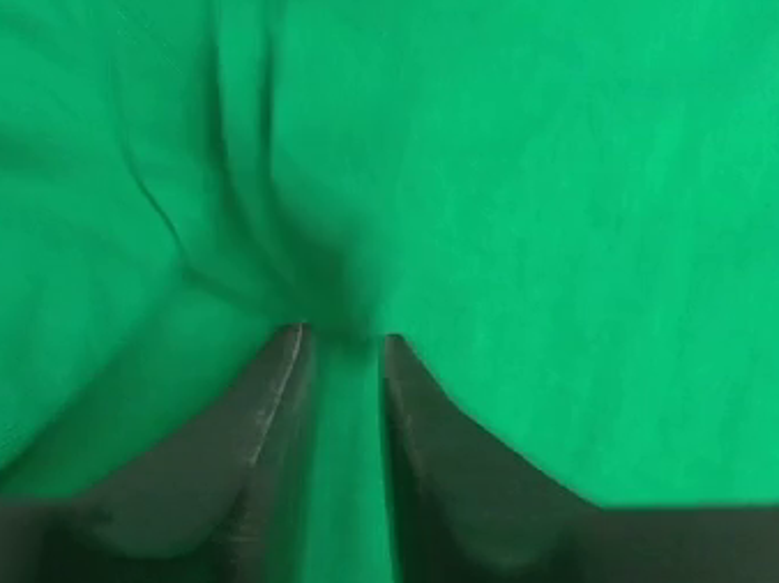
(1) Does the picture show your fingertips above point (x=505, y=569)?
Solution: yes
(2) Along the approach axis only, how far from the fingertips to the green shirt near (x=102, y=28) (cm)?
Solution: 4.1 centimeters
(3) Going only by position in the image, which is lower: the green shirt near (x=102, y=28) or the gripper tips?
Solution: the gripper tips
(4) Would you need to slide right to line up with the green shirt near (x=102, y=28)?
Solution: no
